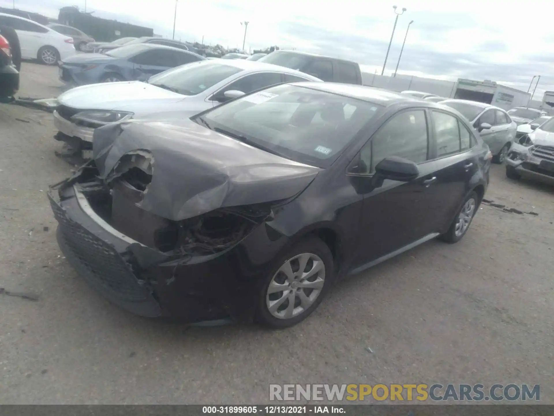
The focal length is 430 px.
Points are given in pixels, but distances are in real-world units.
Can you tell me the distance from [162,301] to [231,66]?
211 inches

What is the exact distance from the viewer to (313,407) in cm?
257

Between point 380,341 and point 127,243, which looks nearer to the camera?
point 127,243

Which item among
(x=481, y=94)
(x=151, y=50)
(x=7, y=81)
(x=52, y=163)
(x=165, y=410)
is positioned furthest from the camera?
(x=481, y=94)

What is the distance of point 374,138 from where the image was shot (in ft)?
11.2

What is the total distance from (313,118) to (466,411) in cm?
246

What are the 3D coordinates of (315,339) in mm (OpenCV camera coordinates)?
(277, 955, 3117)

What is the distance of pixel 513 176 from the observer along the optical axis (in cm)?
1015

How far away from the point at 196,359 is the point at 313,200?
50.5 inches

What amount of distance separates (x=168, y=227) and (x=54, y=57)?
58.0 feet

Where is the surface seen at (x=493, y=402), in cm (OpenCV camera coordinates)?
(145, 130, 287)

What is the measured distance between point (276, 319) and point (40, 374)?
1471 mm

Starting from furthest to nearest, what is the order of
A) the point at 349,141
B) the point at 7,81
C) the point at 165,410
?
the point at 7,81
the point at 349,141
the point at 165,410

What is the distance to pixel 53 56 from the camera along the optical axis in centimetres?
1708

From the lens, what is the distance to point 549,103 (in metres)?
26.2

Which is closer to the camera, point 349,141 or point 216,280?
point 216,280

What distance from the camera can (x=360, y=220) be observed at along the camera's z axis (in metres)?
3.34

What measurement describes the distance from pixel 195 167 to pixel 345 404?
5.70 feet

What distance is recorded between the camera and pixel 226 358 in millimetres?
2781

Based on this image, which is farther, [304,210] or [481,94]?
[481,94]

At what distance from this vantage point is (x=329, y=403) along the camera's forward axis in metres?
2.62

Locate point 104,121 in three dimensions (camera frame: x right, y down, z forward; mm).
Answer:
(-2151, -1083, 5375)

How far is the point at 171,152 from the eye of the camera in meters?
2.87
